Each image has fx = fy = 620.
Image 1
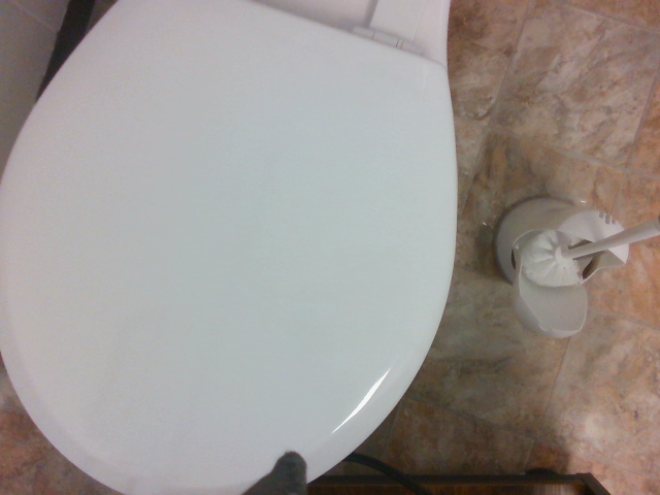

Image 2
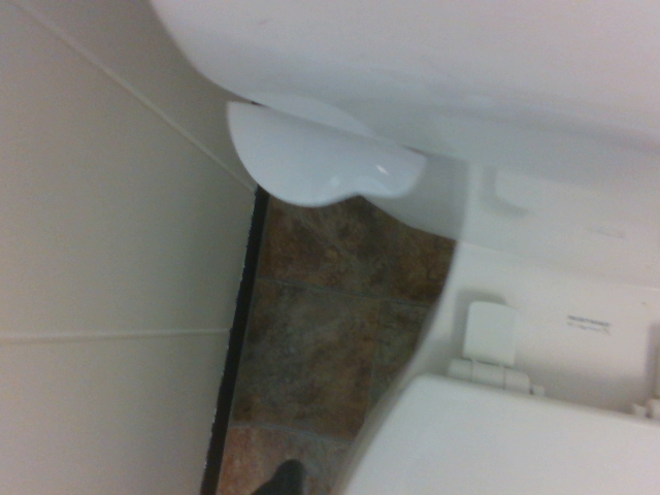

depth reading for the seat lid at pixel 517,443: 442 mm
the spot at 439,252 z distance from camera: 938 mm
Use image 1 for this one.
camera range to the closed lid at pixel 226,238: 416 mm
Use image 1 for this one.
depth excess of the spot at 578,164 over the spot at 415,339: 411 mm
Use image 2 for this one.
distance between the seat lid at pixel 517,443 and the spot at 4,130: 393 mm
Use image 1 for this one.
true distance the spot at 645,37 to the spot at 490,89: 212 mm
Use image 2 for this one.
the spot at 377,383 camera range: 925 mm
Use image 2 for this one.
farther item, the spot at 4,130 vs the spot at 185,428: the spot at 185,428
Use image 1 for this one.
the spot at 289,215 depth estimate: 416 mm
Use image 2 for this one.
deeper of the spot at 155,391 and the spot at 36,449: the spot at 155,391
